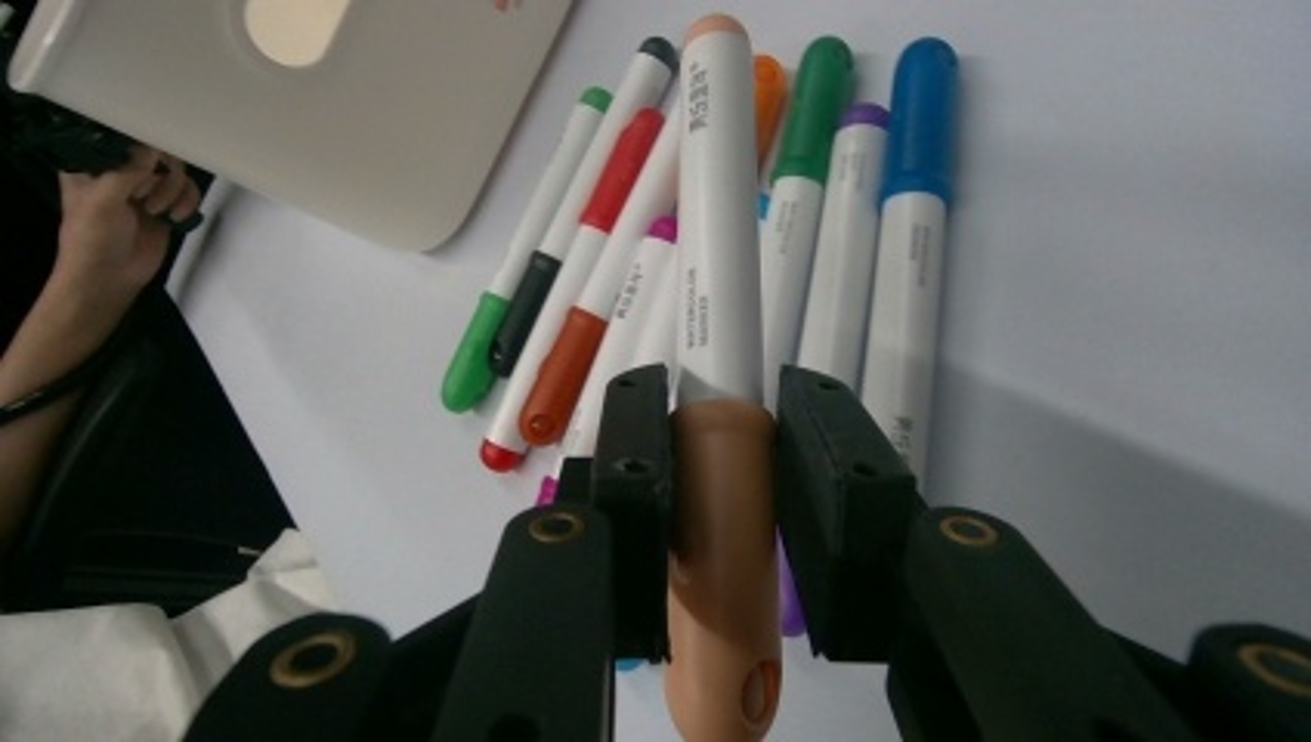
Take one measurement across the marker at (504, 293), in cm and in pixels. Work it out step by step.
Actual size ≈ 13.7 cm
Edge pixels: (457, 409), (589, 89)
Size in pixels = √((589 - 457)² + (409 - 89)²) = 346 px
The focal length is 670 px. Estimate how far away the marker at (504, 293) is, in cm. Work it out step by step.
Depth = focal length × actual size / size in pixels = 670 × 13.7 / 346 = 26.5 cm
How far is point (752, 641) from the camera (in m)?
0.084
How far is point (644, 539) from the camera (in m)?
0.073
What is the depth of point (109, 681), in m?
0.395
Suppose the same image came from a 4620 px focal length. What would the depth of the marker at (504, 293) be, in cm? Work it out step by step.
Depth = focal length × actual size / size in pixels = 4620 × 13.7 / 346 = 182.9 cm
